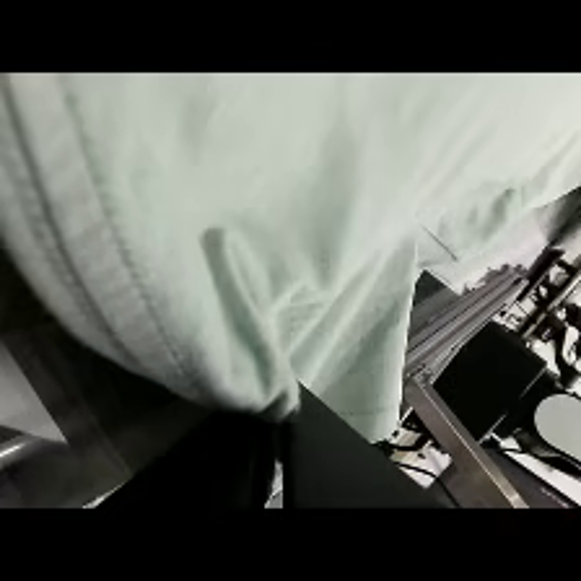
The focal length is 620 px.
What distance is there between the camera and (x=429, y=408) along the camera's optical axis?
0.482 m

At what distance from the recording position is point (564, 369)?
2493 mm

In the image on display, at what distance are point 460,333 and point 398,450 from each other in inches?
7.85

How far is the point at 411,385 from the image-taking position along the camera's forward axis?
49.3cm

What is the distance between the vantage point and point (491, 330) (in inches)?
25.19

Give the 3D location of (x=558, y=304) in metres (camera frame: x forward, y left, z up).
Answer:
(2.747, -1.271, -0.018)

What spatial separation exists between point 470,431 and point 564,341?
2251 mm

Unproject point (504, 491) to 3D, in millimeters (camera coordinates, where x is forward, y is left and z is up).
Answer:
(431, -162, -132)

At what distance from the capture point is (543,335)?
8.910ft

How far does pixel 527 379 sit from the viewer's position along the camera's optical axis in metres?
0.604

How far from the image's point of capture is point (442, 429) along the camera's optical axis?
471mm

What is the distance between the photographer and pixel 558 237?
2.647 feet

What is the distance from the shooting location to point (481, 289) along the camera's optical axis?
0.657 m

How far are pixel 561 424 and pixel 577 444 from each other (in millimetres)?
23

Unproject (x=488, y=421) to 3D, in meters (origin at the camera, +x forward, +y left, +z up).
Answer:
(0.615, -0.216, -0.120)
